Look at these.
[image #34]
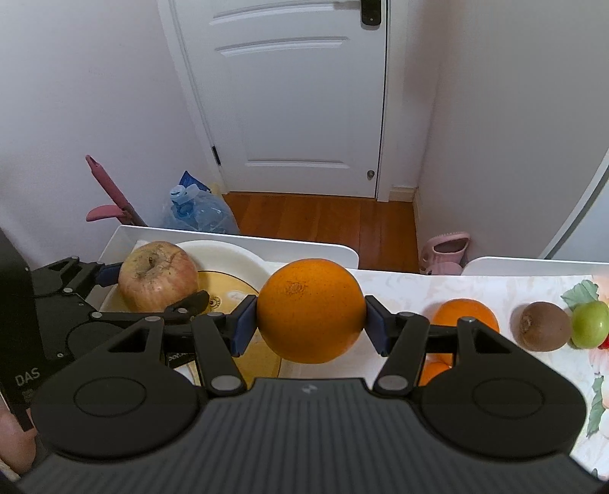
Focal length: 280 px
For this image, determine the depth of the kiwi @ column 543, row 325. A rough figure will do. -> 18 centimetres
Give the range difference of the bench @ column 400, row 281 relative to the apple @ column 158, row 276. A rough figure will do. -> 5 centimetres
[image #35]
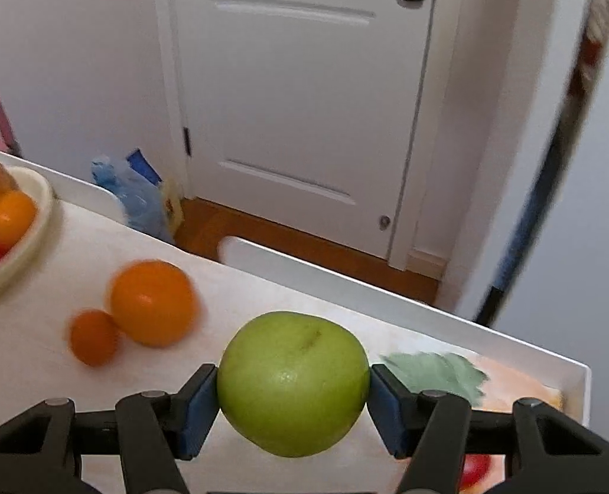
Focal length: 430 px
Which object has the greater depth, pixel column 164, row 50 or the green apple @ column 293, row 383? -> pixel column 164, row 50
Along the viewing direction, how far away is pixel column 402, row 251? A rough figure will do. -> 137 centimetres
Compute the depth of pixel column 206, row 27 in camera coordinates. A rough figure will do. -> 117 centimetres
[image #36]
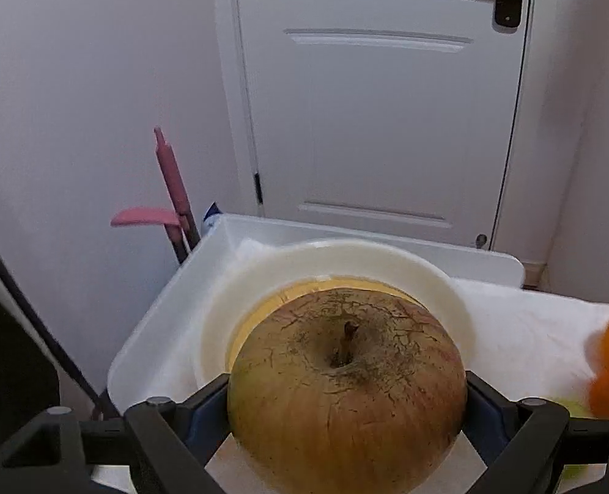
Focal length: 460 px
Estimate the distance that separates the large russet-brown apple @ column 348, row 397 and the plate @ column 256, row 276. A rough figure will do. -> 26 centimetres
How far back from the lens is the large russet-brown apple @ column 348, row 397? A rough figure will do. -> 11 centimetres
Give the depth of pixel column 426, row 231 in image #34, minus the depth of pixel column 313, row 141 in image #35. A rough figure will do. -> -23 centimetres
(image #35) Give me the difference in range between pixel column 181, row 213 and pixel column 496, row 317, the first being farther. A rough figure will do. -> 121 centimetres
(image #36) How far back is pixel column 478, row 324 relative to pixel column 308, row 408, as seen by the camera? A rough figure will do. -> 23 centimetres
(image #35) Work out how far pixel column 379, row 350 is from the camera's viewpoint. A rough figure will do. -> 28 centimetres
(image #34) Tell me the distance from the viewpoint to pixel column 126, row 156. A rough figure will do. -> 78 centimetres
